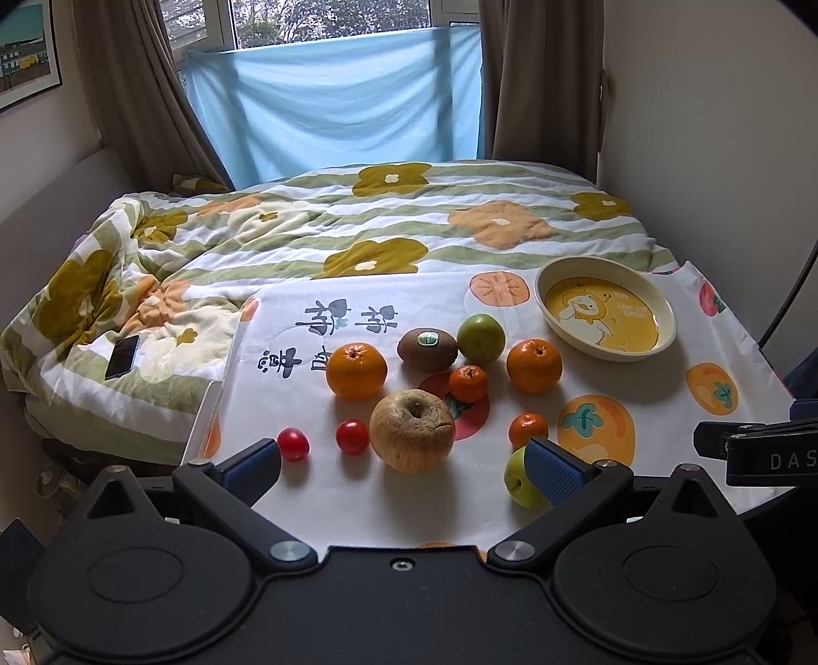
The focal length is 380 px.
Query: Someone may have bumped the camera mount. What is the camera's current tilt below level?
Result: around 43 deg
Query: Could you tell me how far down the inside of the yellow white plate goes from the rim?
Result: around 3 centimetres
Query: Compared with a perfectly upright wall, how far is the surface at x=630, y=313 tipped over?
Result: around 87 deg
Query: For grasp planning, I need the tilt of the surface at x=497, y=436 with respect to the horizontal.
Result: around 0 deg
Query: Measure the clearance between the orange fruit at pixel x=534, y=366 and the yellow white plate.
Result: around 3 centimetres
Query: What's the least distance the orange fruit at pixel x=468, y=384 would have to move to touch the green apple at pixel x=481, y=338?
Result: around 2 centimetres
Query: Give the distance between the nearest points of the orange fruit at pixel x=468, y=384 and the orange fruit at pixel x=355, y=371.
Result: around 6 centimetres
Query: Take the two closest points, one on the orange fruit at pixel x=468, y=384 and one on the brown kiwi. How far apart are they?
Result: around 2 centimetres
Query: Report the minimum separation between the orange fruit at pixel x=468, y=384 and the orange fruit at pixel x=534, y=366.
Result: around 2 centimetres
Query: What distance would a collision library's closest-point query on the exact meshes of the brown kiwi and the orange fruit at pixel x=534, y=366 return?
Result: around 5 centimetres
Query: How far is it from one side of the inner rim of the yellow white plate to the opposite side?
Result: around 19 centimetres
